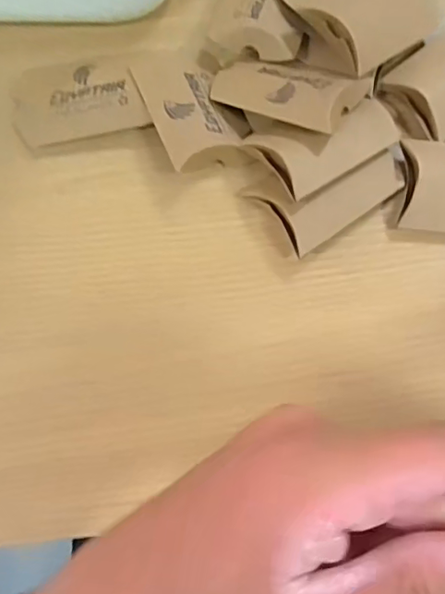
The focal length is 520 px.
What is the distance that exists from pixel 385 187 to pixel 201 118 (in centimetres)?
11.7

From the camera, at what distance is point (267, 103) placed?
309mm

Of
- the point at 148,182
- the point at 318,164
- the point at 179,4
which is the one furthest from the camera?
the point at 179,4

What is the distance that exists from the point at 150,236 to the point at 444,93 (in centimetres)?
20.4

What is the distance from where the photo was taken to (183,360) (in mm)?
294

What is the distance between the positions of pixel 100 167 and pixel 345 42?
165 millimetres

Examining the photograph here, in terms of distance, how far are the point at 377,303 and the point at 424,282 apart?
3.1 centimetres

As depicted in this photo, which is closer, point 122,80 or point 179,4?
point 122,80

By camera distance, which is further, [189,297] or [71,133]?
[71,133]

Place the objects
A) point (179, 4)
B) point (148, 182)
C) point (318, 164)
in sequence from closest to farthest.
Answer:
point (318, 164) < point (148, 182) < point (179, 4)

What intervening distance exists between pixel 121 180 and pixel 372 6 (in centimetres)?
19.6

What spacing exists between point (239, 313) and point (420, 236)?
4.60 inches

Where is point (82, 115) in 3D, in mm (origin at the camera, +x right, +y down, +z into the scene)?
(-85, -112, 335)

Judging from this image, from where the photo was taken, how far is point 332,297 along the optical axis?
0.974ft

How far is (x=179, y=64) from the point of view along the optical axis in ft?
1.116

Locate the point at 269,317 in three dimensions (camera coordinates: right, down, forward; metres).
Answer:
(0.027, 0.012, 0.297)

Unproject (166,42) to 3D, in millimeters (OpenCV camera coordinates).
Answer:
(-35, -164, 351)

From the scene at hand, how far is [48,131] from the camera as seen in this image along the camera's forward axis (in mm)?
337

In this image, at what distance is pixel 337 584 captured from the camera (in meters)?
0.133

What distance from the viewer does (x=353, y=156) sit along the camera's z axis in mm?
307

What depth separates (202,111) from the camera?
1.057ft

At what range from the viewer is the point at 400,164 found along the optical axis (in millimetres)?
312

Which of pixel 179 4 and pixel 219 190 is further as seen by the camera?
pixel 179 4
